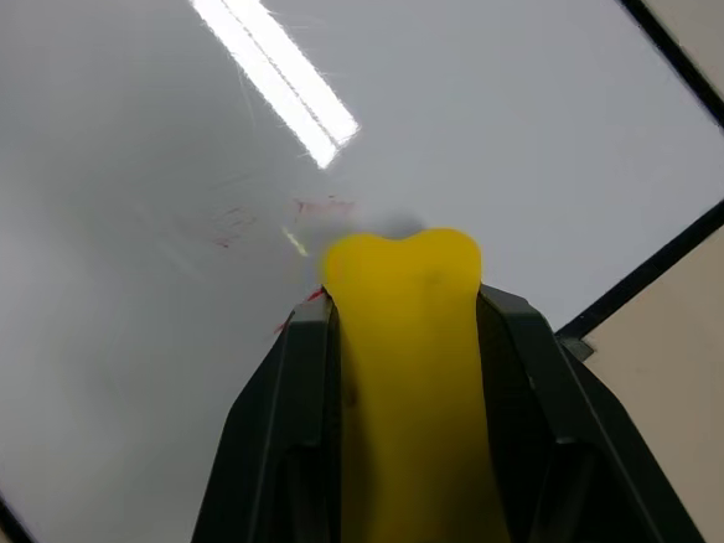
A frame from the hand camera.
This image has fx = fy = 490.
**Question:** how far away is the eraser at x=401, y=272 from the camera in this shot
Use cm. A rough figure will do.
**Answer:** 10 centimetres

**Question:** From where the camera stands, is the point at x=422, y=407 or the point at x=351, y=226 closer?
**Answer:** the point at x=422, y=407

**Question:** does the drawings at x=320, y=208 sit closer to the lens than the point at x=389, y=409 does
**Answer:** no

**Question:** I'd like the distance from the camera to the point at x=368, y=289. Use cm. A rough figure will do.
**Answer:** 9 centimetres

**Question:** What's the spatial distance between the eraser at x=401, y=272 and the point at x=653, y=99? Use cm. A rough figure will do.
**Answer:** 8 centimetres

**Question:** How far is the point at x=246, y=398 from where the picture was taken? Use cm. A rough figure will do.
**Answer:** 7 centimetres

**Question:** What depth would a depth sensor at the camera report for the point at x=653, y=99? Use cm. A rough figure will do.
**Answer:** 11 centimetres

**Question:** Let me know the depth of the point at x=466, y=492. Use cm. A rough figure will do.
**Answer:** 8 centimetres

